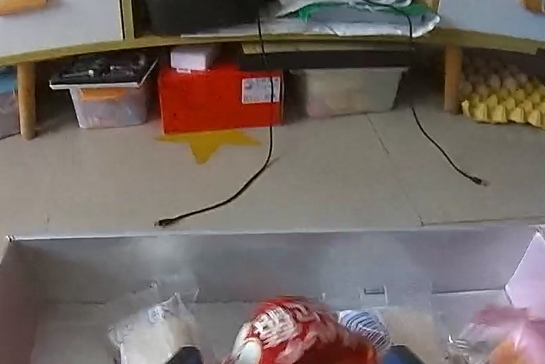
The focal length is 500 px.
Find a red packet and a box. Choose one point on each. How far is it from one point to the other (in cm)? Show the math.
Red packet: pixel (291, 358), depth ≈ 14.5 cm
Box: pixel (216, 99), depth ≈ 86.3 cm
Gap across the image ≈ 31.6 cm
Depth gap = 86.3 - 14.5 = 71.8 cm
Straight-line distance = sqrt(gap across the image^2 + depth gap^2) = sqrt(31.6^2 + 71.8^2) = 78.4 cm
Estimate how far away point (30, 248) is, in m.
0.190
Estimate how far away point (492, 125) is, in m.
0.997
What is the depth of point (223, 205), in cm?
77.1
